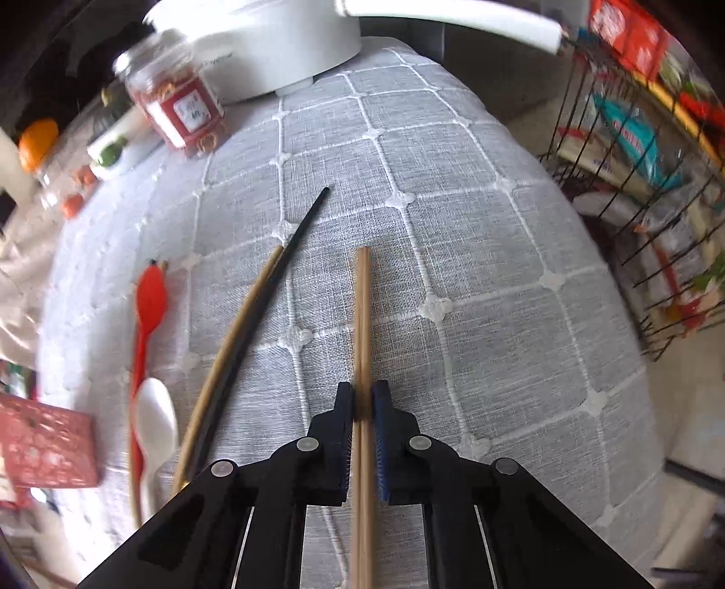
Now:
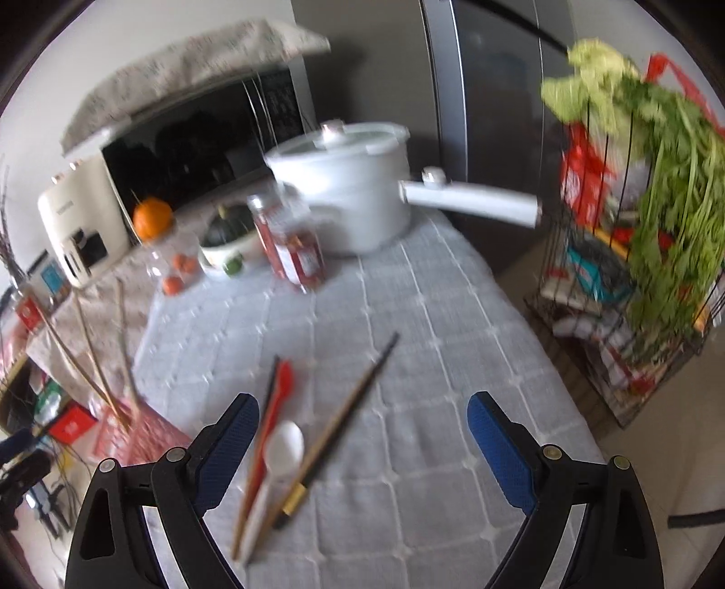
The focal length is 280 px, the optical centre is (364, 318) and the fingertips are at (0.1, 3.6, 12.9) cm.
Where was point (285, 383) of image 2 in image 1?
[150, 305]
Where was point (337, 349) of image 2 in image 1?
[228, 231]
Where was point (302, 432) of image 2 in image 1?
[170, 394]
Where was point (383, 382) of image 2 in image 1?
[297, 281]
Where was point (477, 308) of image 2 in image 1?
[471, 147]
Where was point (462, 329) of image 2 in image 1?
[448, 179]
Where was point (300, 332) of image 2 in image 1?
[182, 215]
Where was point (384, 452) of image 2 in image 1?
[300, 421]
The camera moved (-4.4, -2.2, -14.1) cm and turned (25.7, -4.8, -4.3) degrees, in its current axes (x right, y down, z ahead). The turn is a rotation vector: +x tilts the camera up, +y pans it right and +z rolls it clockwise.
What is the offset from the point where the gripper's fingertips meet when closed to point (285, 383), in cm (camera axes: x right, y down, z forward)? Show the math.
Match in image 1: (150, 305)
Lens distortion: too large to triangulate
Depth by eye ~ 29.0 cm
Right of the camera ~ -8.6 cm
Down from the camera ~ 7.0 cm
Offset = (right, down, depth) - fingertips = (-8.6, 7.0, 29.0) - (0.1, 3.6, 12.9) = (-8.7, 3.4, 16.1) cm
Would the fingertips close on that exact spot? no
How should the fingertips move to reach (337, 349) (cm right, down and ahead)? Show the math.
Match in image 1: (228, 231)
Lens distortion: too large to triangulate
Depth by eye ~ 32.4 cm
Right of the camera = (x - centre x) * depth / focal length = (337 - 364) * 32.4 / 280 = -3.1 cm
Down from the camera = (y - centre y) * depth / focal length = (349 - 318) * 32.4 / 280 = 3.6 cm
Offset = (right, down, depth) - fingertips = (-3.1, 3.6, 32.4) - (0.1, 3.6, 12.9) = (-3.2, 0.0, 19.5) cm
Would the fingertips close on that exact spot? no
